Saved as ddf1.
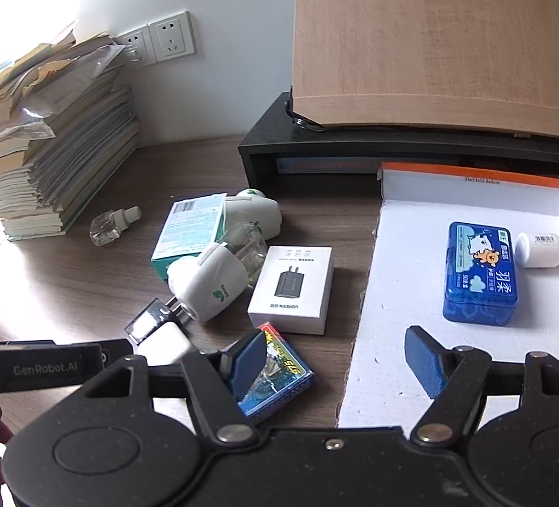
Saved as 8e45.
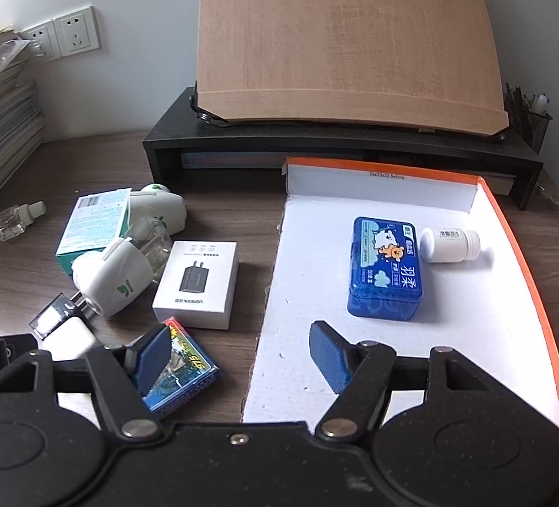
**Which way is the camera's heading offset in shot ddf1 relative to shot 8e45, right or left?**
left

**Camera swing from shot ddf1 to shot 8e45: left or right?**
right

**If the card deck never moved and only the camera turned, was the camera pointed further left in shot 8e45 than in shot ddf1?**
no

